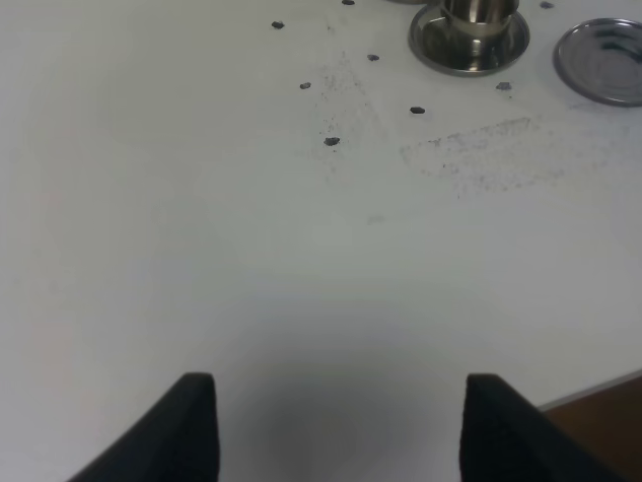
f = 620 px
Operator: How far from the camera would you say the point at <630, 284> is? Use a full sentence.
Robot: Along the camera's viewing axis, the point at <630, 284> is 36.7 centimeters out.
Operator: Give the pixel coordinates of any tray.
Robot: <605, 64>
